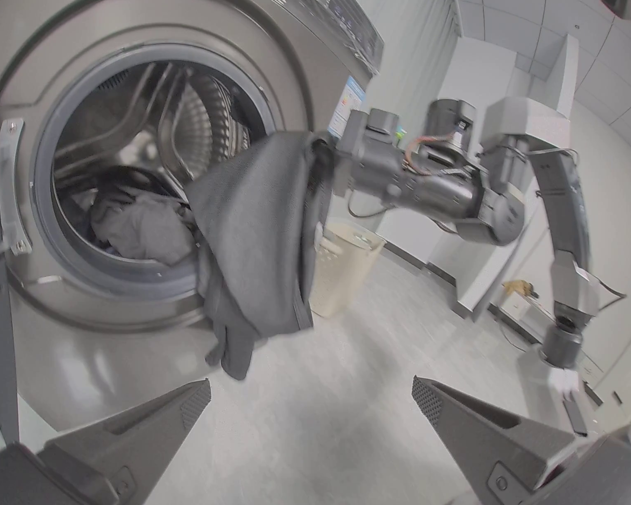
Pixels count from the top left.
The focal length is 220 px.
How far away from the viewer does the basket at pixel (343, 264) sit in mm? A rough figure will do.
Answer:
Its depth is about 780 mm.
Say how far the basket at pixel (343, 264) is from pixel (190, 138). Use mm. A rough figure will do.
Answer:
Just about 619 mm.
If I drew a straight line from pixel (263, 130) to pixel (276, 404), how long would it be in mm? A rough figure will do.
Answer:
Close to 596 mm.
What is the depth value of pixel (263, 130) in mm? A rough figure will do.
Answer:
The camera is 272 mm from pixel (263, 130).
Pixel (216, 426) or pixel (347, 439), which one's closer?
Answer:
Pixel (216, 426) is in front.
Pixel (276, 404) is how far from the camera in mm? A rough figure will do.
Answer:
The camera is 466 mm from pixel (276, 404).
